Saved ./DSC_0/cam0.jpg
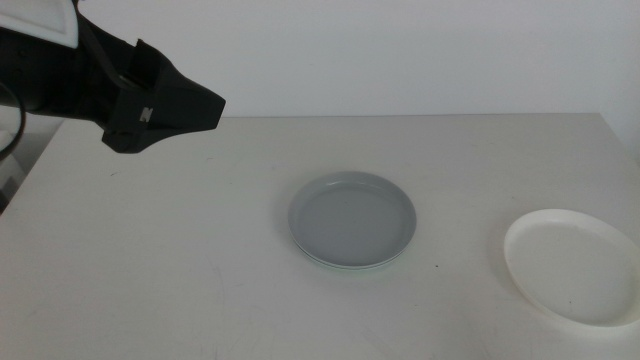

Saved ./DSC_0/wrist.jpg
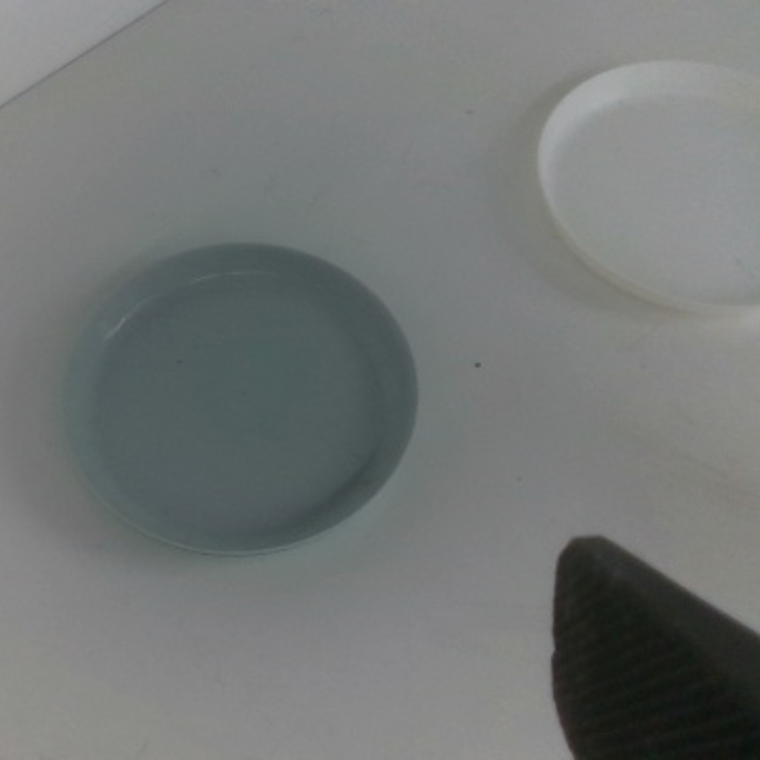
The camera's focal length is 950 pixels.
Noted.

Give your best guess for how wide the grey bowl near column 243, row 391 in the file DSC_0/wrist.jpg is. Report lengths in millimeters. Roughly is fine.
187

